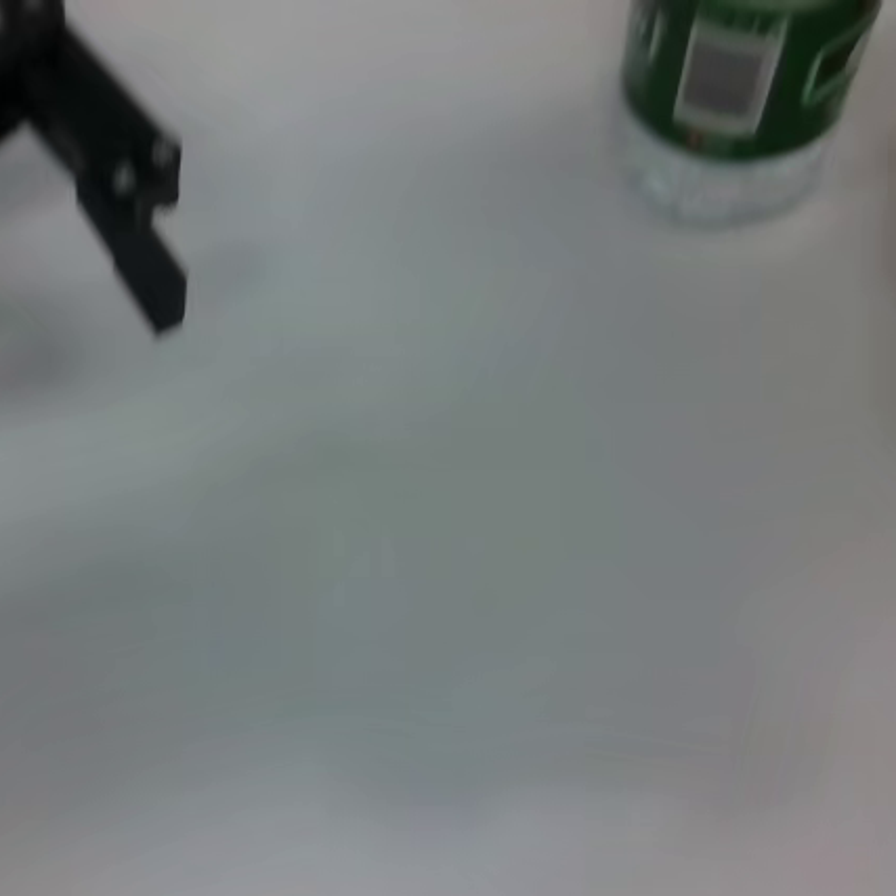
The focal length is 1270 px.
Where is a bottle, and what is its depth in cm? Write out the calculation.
Position in the image: (733, 82)
Opposite edges: (624, 112), (840, 112)
Apparent size = 840 - 624 = 216 px
True size ≈ 5.4 cm
Distance from the camera = focal length × true size / apparent size = 1270 × 5.4 / 216 = 31.8 cm
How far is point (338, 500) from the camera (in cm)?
33.1
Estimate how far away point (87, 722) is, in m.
0.31
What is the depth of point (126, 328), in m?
0.36
